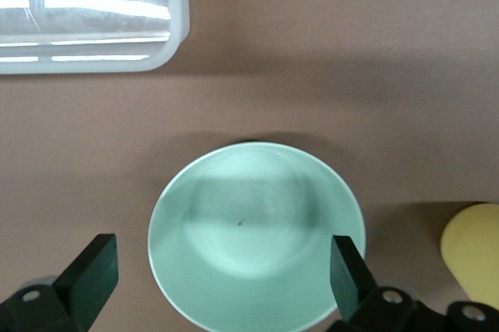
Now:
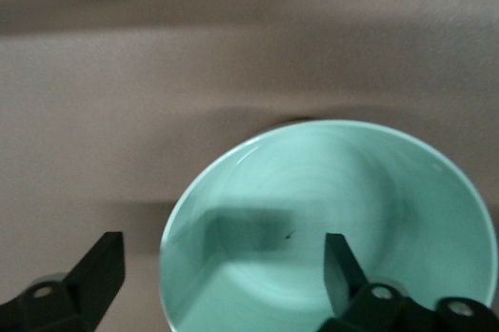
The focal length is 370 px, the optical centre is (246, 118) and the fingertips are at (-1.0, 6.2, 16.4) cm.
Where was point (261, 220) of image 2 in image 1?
[220, 209]
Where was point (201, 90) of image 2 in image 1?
[180, 119]
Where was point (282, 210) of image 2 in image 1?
[235, 203]
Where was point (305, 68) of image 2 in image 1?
[252, 106]
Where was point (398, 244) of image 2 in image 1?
[316, 230]
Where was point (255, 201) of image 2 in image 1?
[217, 195]
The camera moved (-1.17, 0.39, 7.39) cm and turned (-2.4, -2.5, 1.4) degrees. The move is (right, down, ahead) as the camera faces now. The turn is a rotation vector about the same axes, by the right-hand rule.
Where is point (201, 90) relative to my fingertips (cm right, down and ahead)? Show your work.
Same point in image 1: (180, 119)
Lens distortion: small
With the camera's turn undone = (180, 119) rotated by (2.4, 2.5, -1.4) degrees = (196, 105)
Disparity in y = 105 - 90 = 15 px
Pixels from centre = 105 - 118 = -13 px
Depth = (focal length * move down - pixels from centre * move ahead) / disparity = (370 * 0.39 - (-13) * 7.39) / 15 = (144.3 - (-96.07)) / 15 = 240.37 / 15 = 16.0 cm
Right of the camera = (x - centre x) * depth / focal length = (201 - 246) * 16.0 / 370 = -1.9 cm
Down from the camera = (y - centre y) * depth / focal length = (90 - 118) * 16.0 / 370 = -1.2 cm
From the fingertips = (right, down, depth) - fingertips = (-1.9, -1.2, 16.0) - (-1.0, 6.2, 16.4) = (-0.9, -7.4, -0.4) cm
Between the fingers? no
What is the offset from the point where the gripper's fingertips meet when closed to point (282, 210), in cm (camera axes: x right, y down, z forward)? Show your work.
Same point in image 1: (235, 203)
Lens distortion: small
With the camera's turn undone = (235, 203) rotated by (2.4, 2.5, -1.4) degrees = (253, 187)
Disparity in x = 253 - 282 = -29 px
Pixels from centre = 253 - 246 = 7 px
Depth = (focal length * move right - pixels from centre * move ahead) / disparity = (370 * (-1.17) - 7 * 7.39) / (-29) = (-432.9 - 51.73) / (-29) = -484.63 / (-29) = 16.7 cm
Right of the camera = (x - centre x) * depth / focal length = (282 - 246) * 16.7 / 370 = 1.6 cm
Down from the camera = (y - centre y) * depth / focal length = (210 - 118) * 16.7 / 370 = 4.2 cm
From the fingertips = (right, down, depth) - fingertips = (1.6, 4.2, 16.7) - (-1.0, 6.2, 16.4) = (2.6, -2.0, 0.3) cm
Between the fingers? no
